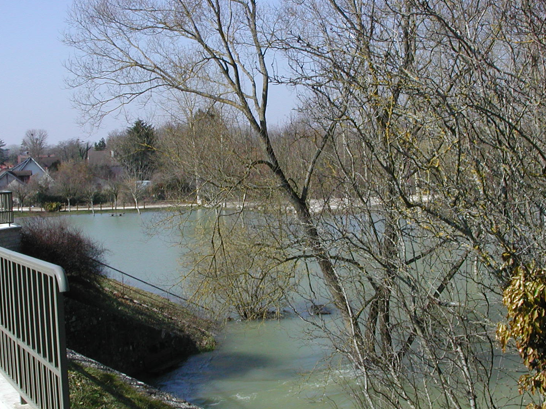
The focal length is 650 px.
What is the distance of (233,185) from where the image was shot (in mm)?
16694

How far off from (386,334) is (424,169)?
3255 mm

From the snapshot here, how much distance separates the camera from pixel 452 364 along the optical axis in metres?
7.77

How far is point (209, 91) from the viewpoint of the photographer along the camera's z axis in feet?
62.9

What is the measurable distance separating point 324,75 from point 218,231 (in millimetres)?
9183

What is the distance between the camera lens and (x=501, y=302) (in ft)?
24.6

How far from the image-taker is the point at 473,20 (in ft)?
29.7

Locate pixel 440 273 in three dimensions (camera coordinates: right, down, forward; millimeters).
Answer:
(2272, 943, 8812)

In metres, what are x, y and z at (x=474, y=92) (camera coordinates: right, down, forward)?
(2.18, -1.21, 7.06)

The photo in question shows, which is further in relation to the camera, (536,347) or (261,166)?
(261,166)

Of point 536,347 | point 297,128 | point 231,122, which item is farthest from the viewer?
point 231,122

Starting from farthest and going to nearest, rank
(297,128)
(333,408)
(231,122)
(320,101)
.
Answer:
(231,122) → (297,128) → (333,408) → (320,101)

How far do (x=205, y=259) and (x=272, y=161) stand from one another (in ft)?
11.7

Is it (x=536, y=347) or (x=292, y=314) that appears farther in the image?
(x=292, y=314)

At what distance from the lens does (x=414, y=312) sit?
798 centimetres

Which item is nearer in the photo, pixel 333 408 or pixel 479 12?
pixel 479 12

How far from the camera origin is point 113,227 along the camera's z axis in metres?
49.7

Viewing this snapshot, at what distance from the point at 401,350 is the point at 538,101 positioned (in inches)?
153

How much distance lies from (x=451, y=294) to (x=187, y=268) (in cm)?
1429

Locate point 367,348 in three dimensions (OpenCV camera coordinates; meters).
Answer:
(1.25, 1.92, 8.58)

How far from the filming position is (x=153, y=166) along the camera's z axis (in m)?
64.6

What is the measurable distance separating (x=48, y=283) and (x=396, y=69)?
495cm

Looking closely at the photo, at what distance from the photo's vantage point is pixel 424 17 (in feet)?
25.8
